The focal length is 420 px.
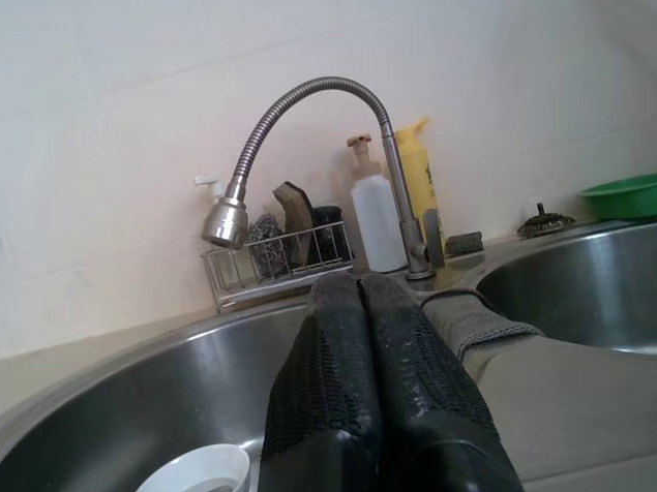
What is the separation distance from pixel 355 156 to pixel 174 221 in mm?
282

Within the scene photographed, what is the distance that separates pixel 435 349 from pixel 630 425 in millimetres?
165

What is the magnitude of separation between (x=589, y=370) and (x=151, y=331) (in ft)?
1.743

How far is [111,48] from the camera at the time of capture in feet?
1.954

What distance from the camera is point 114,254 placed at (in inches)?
24.64

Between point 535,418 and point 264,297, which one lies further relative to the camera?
point 264,297

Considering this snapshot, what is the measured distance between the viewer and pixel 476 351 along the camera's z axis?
28.1 cm

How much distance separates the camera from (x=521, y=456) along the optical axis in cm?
17.3

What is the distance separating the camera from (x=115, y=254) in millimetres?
626

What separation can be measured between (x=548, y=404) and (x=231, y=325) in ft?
1.309

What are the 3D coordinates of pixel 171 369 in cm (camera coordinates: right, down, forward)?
(-18.1, 14.3, 48.4)

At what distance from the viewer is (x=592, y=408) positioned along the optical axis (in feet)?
0.625

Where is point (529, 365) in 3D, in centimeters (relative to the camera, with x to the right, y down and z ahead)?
(11.8, 7.0, 24.5)

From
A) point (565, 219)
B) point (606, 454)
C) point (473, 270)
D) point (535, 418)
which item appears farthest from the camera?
point (565, 219)

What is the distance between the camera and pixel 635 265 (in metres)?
0.497

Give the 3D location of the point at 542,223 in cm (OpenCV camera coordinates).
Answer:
(29.7, -3.1, 58.0)

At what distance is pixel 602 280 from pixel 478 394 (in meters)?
0.538

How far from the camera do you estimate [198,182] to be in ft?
1.807

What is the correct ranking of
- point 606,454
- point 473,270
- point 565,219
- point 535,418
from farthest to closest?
point 565,219
point 473,270
point 535,418
point 606,454

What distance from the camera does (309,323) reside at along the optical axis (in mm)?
73

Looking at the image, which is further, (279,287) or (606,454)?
(279,287)

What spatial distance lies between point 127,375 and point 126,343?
10.7 cm
